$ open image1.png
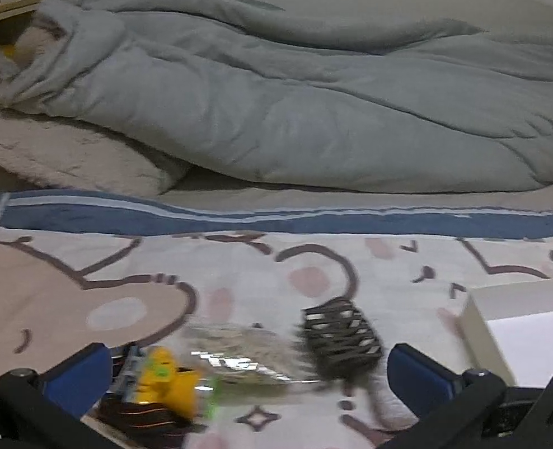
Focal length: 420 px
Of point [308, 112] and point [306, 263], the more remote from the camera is point [308, 112].
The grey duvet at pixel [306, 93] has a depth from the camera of seventy-one centimetres.
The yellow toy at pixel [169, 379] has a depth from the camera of thirty-one centimetres.
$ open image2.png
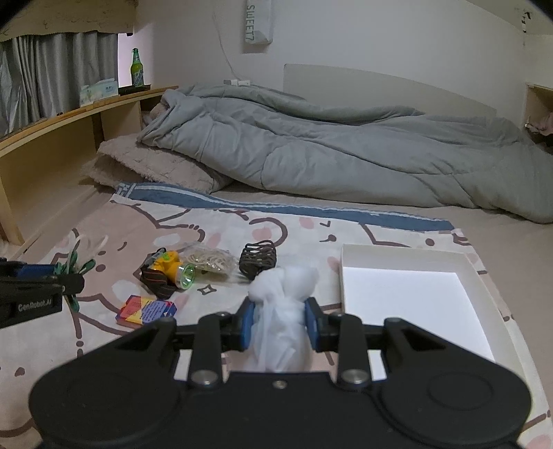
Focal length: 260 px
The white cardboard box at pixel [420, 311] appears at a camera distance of thirty-eight centimetres.
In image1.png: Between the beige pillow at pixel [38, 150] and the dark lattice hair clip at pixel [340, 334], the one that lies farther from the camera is the beige pillow.
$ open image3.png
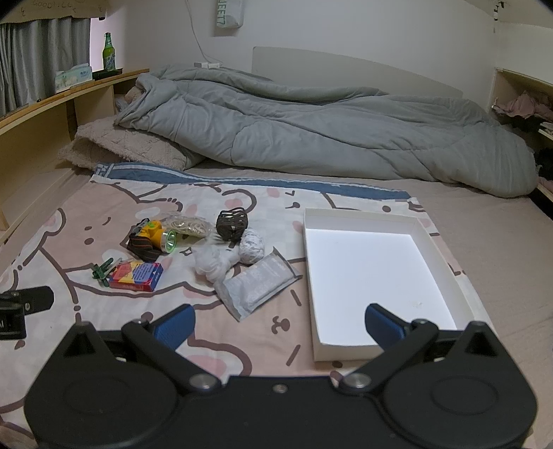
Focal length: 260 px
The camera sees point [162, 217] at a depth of fifty-eight centimetres.
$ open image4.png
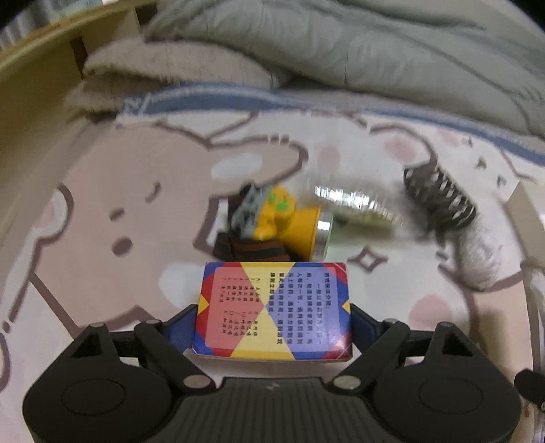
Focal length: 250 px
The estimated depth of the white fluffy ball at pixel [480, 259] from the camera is seventeen centimetres.
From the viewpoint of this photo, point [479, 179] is twenty-six centimetres away.
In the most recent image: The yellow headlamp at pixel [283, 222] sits twenty-one centimetres from the camera.
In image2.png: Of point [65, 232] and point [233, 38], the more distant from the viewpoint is point [233, 38].
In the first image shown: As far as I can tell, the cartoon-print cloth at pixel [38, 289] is forty-three centimetres from the camera.
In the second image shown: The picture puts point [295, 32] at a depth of ninety centimetres.
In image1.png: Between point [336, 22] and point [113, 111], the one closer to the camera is point [113, 111].
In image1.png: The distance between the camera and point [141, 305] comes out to forty-three centimetres.
